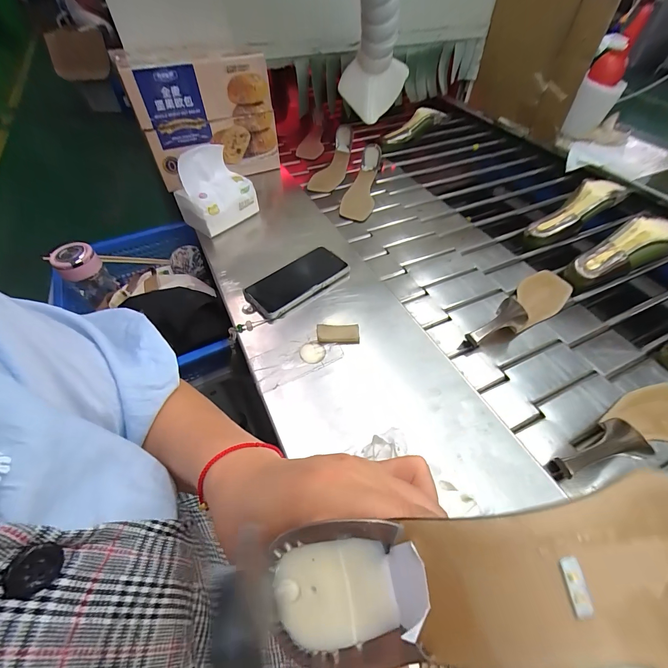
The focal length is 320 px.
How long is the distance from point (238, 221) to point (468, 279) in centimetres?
45.8

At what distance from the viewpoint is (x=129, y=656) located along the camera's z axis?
0.150 m

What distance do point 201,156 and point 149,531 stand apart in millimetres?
602

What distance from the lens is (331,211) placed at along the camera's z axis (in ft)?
2.527

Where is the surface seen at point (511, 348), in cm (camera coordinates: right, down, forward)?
(28.2, 2.2, 51.5)

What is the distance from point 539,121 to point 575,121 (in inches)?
3.67

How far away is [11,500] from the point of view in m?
0.141

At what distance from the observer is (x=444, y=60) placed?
1.046m

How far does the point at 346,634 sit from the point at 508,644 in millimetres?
52

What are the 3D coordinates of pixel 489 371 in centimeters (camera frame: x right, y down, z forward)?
(23.4, 5.7, 48.7)

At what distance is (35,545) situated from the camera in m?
0.136

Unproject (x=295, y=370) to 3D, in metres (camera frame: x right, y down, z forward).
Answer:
(-0.051, 0.049, 0.431)

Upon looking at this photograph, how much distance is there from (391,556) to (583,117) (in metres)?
1.210

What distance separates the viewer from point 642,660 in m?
0.098

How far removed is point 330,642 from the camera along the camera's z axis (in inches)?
4.47

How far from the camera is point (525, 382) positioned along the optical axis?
0.469m

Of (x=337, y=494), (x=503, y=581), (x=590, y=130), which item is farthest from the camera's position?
(x=590, y=130)

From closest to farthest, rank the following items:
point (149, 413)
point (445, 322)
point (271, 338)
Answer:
point (149, 413), point (271, 338), point (445, 322)

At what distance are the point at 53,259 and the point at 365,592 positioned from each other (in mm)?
679

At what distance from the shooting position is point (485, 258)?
657 millimetres

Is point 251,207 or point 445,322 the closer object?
point 445,322

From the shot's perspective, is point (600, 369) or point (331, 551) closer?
point (331, 551)
